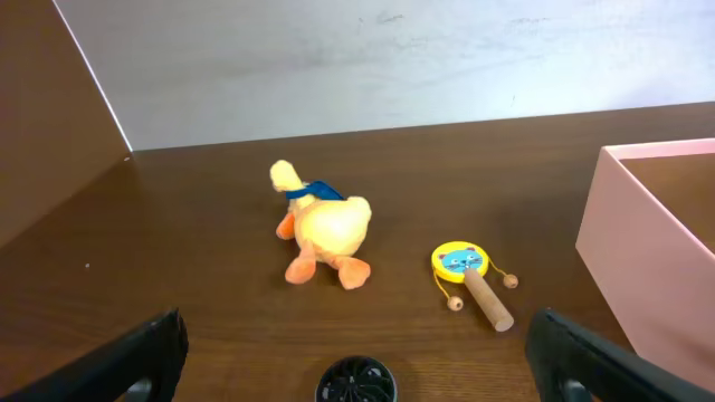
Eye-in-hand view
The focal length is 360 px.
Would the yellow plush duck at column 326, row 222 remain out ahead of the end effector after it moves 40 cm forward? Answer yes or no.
No.

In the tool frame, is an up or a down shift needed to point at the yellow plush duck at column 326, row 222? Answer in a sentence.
To aim directly at the yellow plush duck at column 326, row 222, the end effector must shift, in its own frame, down.

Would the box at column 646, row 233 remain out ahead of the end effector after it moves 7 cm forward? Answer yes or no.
Yes.

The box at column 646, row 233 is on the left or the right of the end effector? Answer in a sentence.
The lateral correction needed for the box at column 646, row 233 is to the right.

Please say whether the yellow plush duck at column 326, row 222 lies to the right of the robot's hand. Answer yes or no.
No.

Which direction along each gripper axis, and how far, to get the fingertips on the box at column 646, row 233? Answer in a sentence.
Using the gripper's own axes, the move from the fingertips to the box at column 646, row 233 is 18.3 cm right, 4.6 cm down and 12.6 cm forward.

